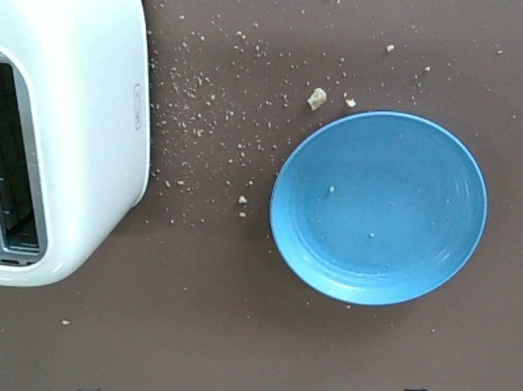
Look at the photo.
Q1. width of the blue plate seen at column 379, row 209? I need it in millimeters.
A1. approx. 197mm

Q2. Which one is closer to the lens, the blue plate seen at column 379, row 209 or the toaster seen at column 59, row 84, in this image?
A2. the toaster

